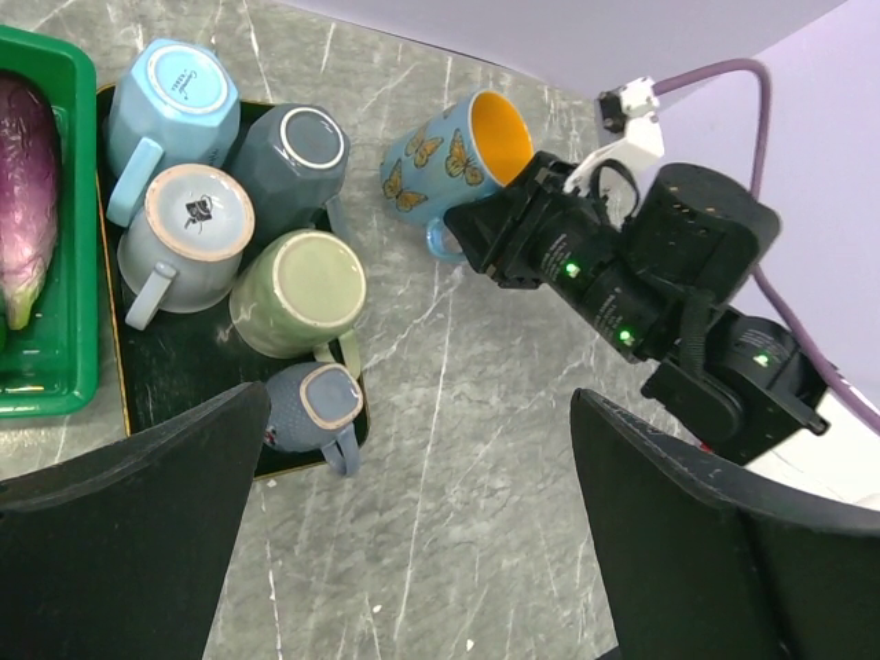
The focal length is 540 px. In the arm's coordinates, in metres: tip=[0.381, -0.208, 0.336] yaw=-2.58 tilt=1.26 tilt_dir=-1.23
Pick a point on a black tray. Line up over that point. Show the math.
Black tray: at (179, 371)
Where the gripper would land: (190, 461)
Error right in the picture: about -0.018 m
Error up in the picture: about 0.065 m
Picture right, in the arm's axes = (cos(yaw), sin(yaw)) = (cos(-2.58), sin(-2.58)) = (-0.846, -0.533)
Picture up, in the arm's axes = (-sin(yaw), cos(yaw)) = (0.533, -0.846)
Move = error right * picture right + error up * picture up = -0.018 * (-0.846, -0.533) + 0.065 * (0.533, -0.846) = (0.050, -0.045) m
Target = tip + move = (0.381, -0.208) + (0.050, -0.045) = (0.431, -0.253) m
Distance to move = sqrt(0.050^2 + (-0.045)^2) = 0.067 m
Lined up before the move (within 0.02 m)? 0.067 >= 0.02, so no
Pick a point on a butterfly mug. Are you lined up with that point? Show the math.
Butterfly mug: at (454, 157)
Where the gripper would land: (190, 461)
Error right in the picture: about 0.132 m
Error up in the picture: about 0.230 m
Picture right, in the arm's axes = (cos(yaw), sin(yaw)) = (cos(-2.58), sin(-2.58)) = (-0.846, -0.533)
Picture up, in the arm's axes = (-sin(yaw), cos(yaw)) = (0.533, -0.846)
Move = error right * picture right + error up * picture up = 0.132 * (-0.846, -0.533) + 0.230 * (0.533, -0.846) = (0.011, -0.265) m
Target = tip + move = (0.381, -0.208) + (0.011, -0.265) = (0.392, -0.473) m
Distance to move = sqrt(0.011^2 + (-0.265)^2) = 0.265 m
Lined up (within 0.02 m)? 0.265 >= 0.02, so no
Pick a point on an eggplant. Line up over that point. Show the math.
Eggplant: at (28, 179)
Where the gripper would land: (190, 461)
Error right in the picture: about -0.132 m
Error up in the picture: about 0.168 m
Picture right, in the arm's axes = (cos(yaw), sin(yaw)) = (cos(-2.58), sin(-2.58)) = (-0.846, -0.533)
Picture up, in the arm's axes = (-sin(yaw), cos(yaw)) = (0.533, -0.846)
Move = error right * picture right + error up * picture up = -0.132 * (-0.846, -0.533) + 0.168 * (0.533, -0.846) = (0.201, -0.072) m
Target = tip + move = (0.381, -0.208) + (0.201, -0.072) = (0.582, -0.280) m
Distance to move = sqrt(0.201^2 + (-0.072)^2) = 0.214 m
Lined up before the move (within 0.02 m)? 0.214 >= 0.02, so no
